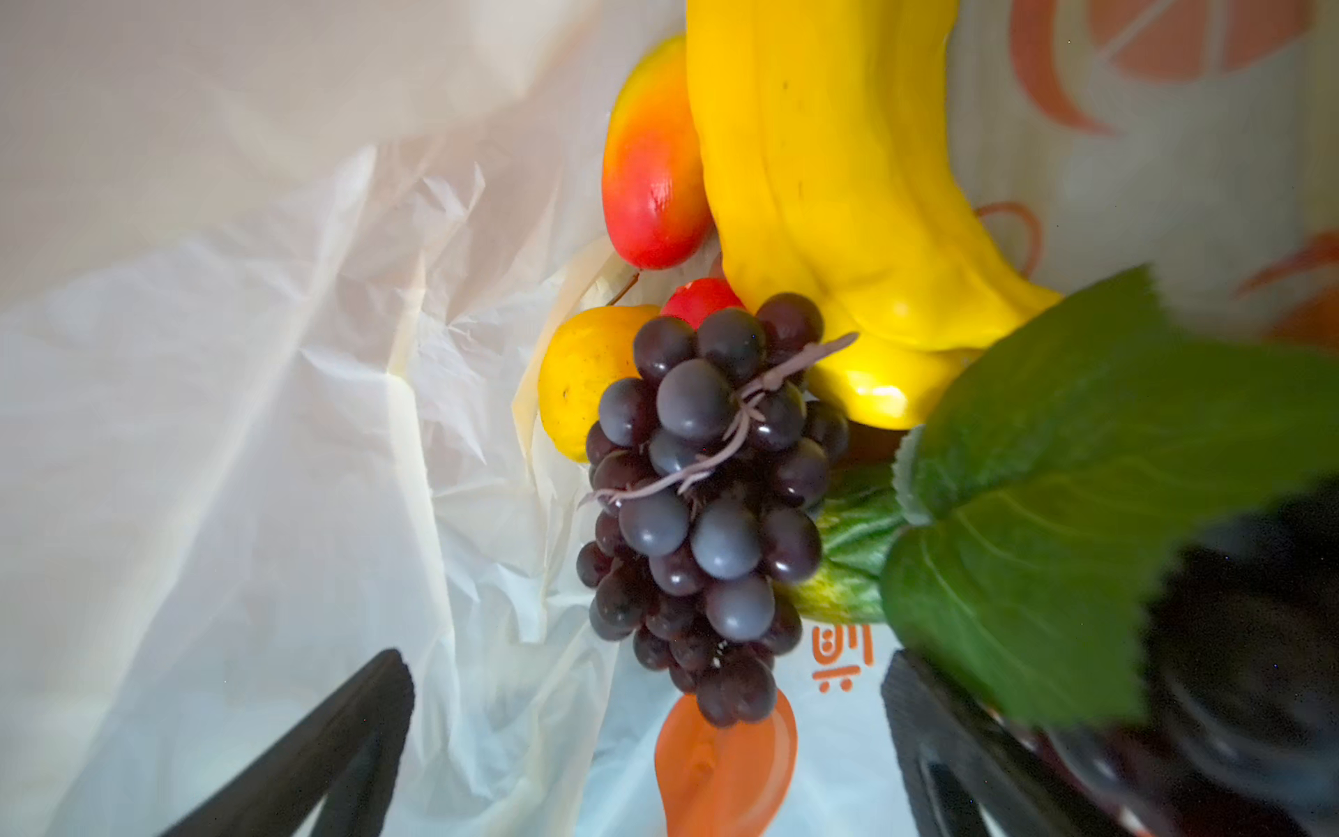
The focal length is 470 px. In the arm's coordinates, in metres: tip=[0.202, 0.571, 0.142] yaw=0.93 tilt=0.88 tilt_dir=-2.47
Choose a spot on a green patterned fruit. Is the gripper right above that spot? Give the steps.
Green patterned fruit: pixel (855, 551)
Going straight down, the gripper lands at: (767, 589)
Offset right in the picture: about 0.006 m
Offset up in the picture: about -0.002 m
Picture right, in the arm's axes = (cos(yaw), sin(yaw)) = (cos(0.93), sin(0.93)) = (0.598, 0.802)
Picture up, in the arm's axes = (-sin(yaw), cos(yaw)) = (-0.802, 0.598)
Move = offset right * picture right + offset up * picture up = 0.006 * (0.598, 0.802) + (-0.002) * (-0.802, 0.598) = (0.005, 0.004) m
Target = tip + move = (0.202, 0.571) + (0.005, 0.004) = (0.207, 0.575) m
Length of the move = sqrt(0.005^2 + 0.004^2) = 0.006 m
Lined up (within 0.02 m)? 0.006 < 0.02, so yes
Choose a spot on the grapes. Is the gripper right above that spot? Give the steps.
Grapes: pixel (716, 513)
Going straight down, the gripper lands at: (767, 589)
Offset right in the picture: about -0.012 m
Offset up in the picture: about 0.017 m
Picture right, in the arm's axes = (cos(yaw), sin(yaw)) = (cos(0.93), sin(0.93)) = (0.598, 0.802)
Picture up, in the arm's axes = (-sin(yaw), cos(yaw)) = (-0.802, 0.598)
Move = offset right * picture right + offset up * picture up = -0.012 * (0.598, 0.802) + 0.017 * (-0.802, 0.598) = (-0.021, 0.001) m
Target = tip + move = (0.202, 0.571) + (-0.021, 0.001) = (0.181, 0.572) m
Length of the move = sqrt((-0.021)^2 + 0.001^2) = 0.021 m
Lined up (within 0.02 m)? 0.021 >= 0.02, so no
